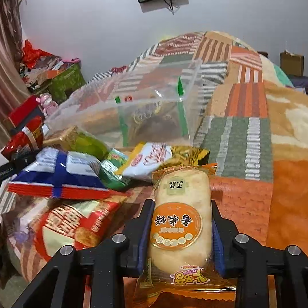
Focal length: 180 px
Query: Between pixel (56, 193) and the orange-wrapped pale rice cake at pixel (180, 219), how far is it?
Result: 10.4 cm
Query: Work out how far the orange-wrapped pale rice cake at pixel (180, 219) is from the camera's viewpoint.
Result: 9.1 cm
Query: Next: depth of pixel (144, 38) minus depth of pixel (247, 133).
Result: 121.1 cm
